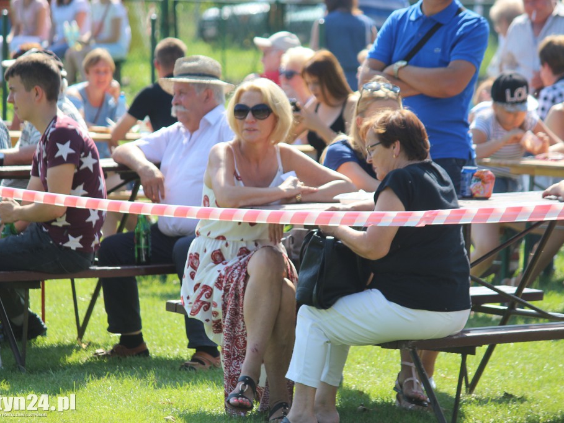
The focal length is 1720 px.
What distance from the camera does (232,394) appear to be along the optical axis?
25.0ft

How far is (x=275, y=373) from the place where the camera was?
7977 mm

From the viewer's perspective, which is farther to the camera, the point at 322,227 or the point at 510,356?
the point at 510,356

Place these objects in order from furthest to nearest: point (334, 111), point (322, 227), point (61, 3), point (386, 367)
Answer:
1. point (61, 3)
2. point (334, 111)
3. point (386, 367)
4. point (322, 227)

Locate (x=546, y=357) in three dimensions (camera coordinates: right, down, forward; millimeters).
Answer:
(1637, 903, 10636)

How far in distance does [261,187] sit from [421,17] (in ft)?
5.99

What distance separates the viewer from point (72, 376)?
933cm

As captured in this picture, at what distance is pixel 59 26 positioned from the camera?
2470 centimetres

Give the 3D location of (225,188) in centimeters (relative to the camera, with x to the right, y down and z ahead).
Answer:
(-27, -11, 826)

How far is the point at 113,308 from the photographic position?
10314 mm

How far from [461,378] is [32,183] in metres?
2.81

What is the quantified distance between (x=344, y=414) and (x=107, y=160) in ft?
11.7

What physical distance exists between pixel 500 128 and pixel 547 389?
4.75m

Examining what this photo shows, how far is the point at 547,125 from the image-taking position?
572 inches

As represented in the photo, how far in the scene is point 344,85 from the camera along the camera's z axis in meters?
13.6

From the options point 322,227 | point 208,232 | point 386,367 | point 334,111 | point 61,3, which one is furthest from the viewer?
point 61,3

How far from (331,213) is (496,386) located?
2745 millimetres

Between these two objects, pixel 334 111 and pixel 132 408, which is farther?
pixel 334 111

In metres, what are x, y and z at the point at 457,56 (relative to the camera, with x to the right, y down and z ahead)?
(1.00, -0.88, 9.77)

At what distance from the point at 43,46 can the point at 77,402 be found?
52.5 feet

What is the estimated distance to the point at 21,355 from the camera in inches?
382

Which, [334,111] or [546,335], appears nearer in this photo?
[546,335]

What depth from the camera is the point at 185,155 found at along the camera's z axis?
10348 mm
